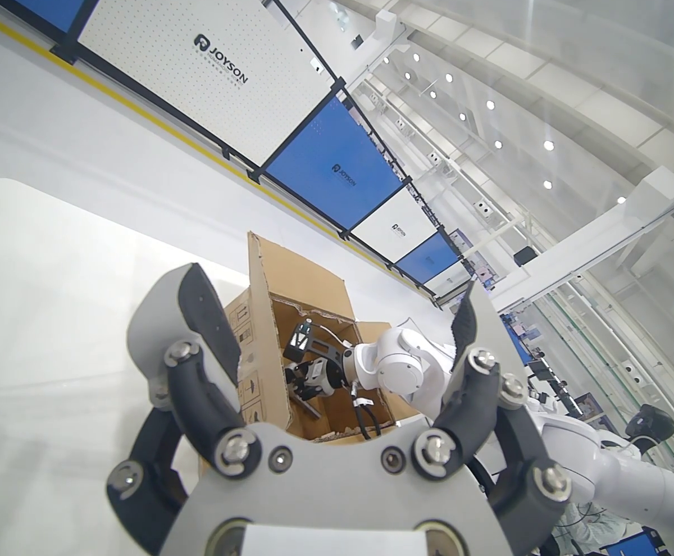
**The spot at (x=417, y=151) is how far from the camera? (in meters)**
6.412 meters

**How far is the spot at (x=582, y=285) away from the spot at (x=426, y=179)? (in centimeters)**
431.8 centimeters

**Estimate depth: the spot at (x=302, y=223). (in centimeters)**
278.7 centimeters

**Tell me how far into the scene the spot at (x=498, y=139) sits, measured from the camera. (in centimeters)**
596.5 centimeters

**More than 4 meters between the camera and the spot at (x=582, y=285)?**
yes

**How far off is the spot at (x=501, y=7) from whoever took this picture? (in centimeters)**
422.0 centimeters

